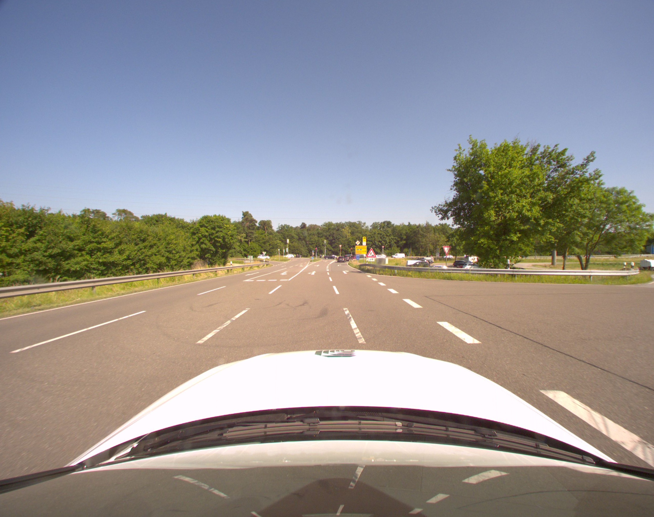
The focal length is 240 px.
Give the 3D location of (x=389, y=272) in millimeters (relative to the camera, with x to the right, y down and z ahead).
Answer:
(4856, 1288, 20566)

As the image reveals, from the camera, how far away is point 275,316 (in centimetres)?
638

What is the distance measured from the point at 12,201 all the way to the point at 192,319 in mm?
20438

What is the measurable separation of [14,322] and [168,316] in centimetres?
354

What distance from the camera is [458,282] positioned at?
1419 centimetres

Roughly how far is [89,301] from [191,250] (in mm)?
26609

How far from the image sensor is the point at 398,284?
13.3 metres

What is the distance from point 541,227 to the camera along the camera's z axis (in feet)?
52.7

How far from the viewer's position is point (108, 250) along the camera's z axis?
70.6ft

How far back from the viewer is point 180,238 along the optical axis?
31.7 meters

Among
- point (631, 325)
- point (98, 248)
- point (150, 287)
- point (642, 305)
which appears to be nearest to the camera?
point (631, 325)

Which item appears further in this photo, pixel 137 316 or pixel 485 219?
pixel 485 219

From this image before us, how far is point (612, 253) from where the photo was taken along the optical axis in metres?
25.2

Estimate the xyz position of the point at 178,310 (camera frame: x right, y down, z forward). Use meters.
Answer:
(-4.55, 1.58, 7.29)

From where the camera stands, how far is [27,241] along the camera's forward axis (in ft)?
53.5

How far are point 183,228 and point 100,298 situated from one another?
54.3 meters

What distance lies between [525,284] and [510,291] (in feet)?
12.4

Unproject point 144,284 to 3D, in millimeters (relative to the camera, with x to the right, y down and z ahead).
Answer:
(-11880, 1731, 15508)

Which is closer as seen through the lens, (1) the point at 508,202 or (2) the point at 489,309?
(2) the point at 489,309

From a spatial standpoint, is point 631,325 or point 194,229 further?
point 194,229

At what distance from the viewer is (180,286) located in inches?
557

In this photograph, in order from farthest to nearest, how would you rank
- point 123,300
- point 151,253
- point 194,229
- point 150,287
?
1. point 194,229
2. point 151,253
3. point 150,287
4. point 123,300

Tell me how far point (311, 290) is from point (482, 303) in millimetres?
6875
